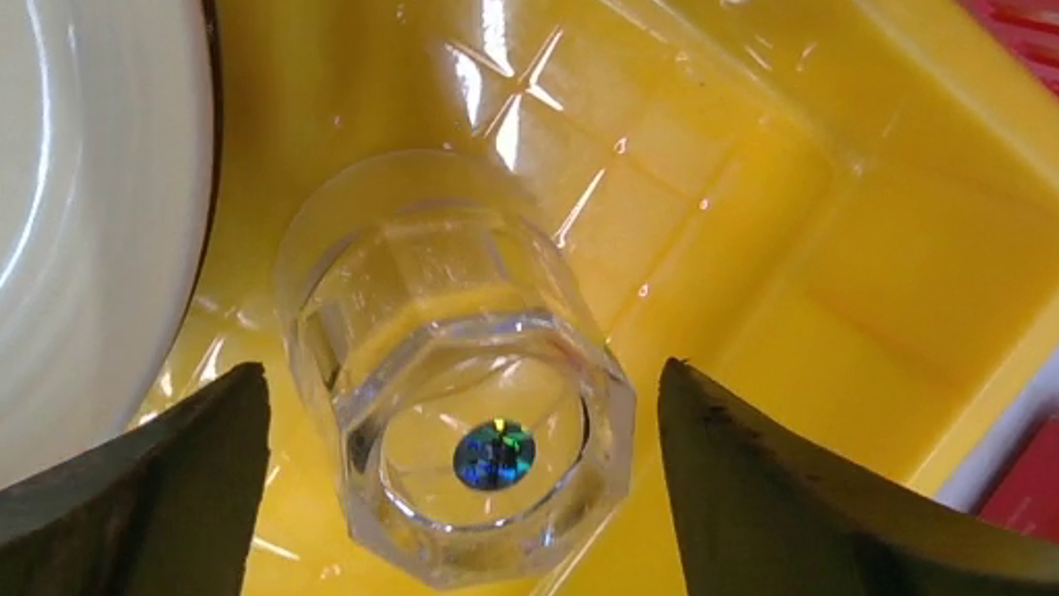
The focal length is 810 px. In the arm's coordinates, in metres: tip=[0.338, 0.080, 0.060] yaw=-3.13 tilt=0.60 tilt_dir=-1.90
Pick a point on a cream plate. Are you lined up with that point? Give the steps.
Cream plate: at (21, 87)
Going straight down, the gripper lands at: (467, 381)
Error right in the picture ≈ -0.071 m
Error up in the picture ≈ 0.052 m
Picture right, in the arm's axes = (cos(yaw), sin(yaw)) = (cos(-3.13), sin(-3.13)) = (-1.000, -0.012)
Picture up, in the arm's axes = (-sin(yaw), cos(yaw)) = (0.012, -1.000)
Move = error right * picture right + error up * picture up = -0.071 * (-1.000, -0.012) + 0.052 * (0.012, -1.000) = (0.072, -0.051) m
Target = tip + move = (0.338, 0.080) + (0.072, -0.051) = (0.410, 0.029) m
Length of the move = sqrt(0.072^2 + (-0.051)^2) = 0.088 m
Lined up (within 0.02 m)? 0.088 >= 0.02, so no
